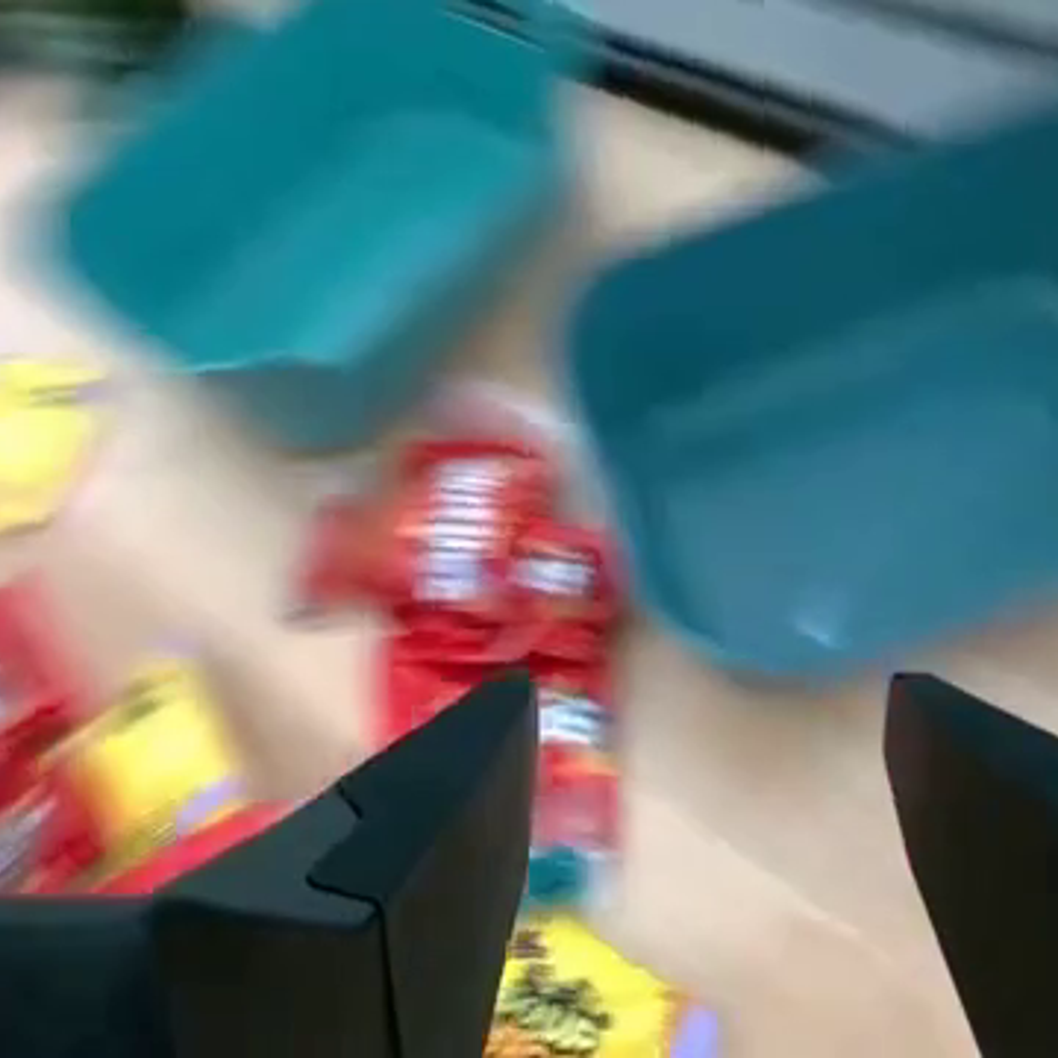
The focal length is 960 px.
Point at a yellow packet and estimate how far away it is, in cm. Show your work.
Pixel: (157, 768)
Edges: (81, 786), (222, 727)
Apparent size = sqrt((222 - 81)**2 + (786 - 727)**2) = 153 px
True size ~ 5.1 cm
Distance = focal length * true size / apparent size = 960 * 5.1 / 153 = 32.0 cm
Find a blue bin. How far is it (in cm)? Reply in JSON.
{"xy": [933, 383], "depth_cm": 34.1}
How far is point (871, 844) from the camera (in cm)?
28.3
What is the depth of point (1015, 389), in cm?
33.4
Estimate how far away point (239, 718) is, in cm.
33.7
